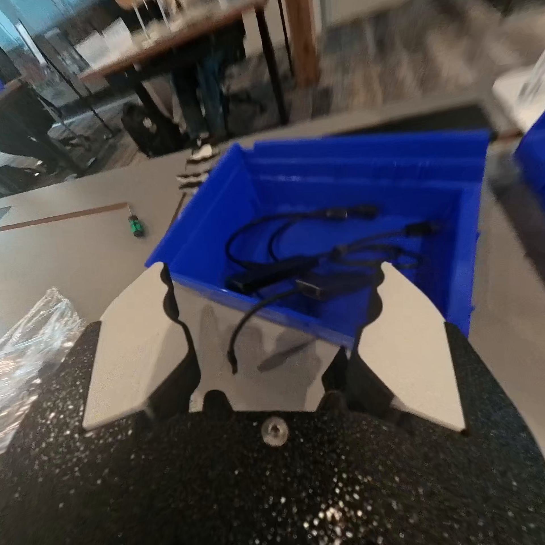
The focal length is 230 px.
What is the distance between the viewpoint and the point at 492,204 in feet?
0.90

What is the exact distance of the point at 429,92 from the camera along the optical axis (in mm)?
1526

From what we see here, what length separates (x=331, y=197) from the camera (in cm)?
31.7

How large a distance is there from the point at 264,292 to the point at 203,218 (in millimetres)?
123

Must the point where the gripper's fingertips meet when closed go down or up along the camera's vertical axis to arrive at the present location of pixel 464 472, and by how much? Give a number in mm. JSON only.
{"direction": "down", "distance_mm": 50}

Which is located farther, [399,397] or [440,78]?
[440,78]

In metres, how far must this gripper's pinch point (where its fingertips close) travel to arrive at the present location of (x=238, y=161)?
0.24

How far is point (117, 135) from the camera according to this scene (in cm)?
291.0

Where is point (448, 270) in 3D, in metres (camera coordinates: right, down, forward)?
(0.161, -0.002, 0.209)

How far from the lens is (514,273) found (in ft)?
0.75

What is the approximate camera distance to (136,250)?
1.387ft

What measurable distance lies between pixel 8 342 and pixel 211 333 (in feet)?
1.25

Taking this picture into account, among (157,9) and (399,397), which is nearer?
(399,397)

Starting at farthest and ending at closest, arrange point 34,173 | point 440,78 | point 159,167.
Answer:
point 34,173
point 440,78
point 159,167

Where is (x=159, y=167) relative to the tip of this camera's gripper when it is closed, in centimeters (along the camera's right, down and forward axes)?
(-28.1, -25.1, 42.1)

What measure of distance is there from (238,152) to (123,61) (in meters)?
1.61

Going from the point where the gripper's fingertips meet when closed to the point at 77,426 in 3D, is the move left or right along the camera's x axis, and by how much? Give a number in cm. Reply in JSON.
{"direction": "left", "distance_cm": 4.6}

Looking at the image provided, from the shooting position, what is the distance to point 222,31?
119.8 cm

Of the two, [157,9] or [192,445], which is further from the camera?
[157,9]

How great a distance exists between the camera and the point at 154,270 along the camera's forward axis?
0.361ft

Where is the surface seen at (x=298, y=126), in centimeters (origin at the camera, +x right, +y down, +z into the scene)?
(5.5, -30.9, 48.3)

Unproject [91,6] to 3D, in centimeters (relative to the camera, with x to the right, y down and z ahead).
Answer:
(-220.4, -324.4, 278.5)

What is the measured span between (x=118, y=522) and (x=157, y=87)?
2.76 metres

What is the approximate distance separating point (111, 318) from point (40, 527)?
0.179 feet

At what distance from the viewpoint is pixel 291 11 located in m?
1.66

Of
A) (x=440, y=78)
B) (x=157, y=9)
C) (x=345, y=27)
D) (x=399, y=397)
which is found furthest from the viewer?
(x=345, y=27)

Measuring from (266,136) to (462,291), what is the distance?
47.1cm
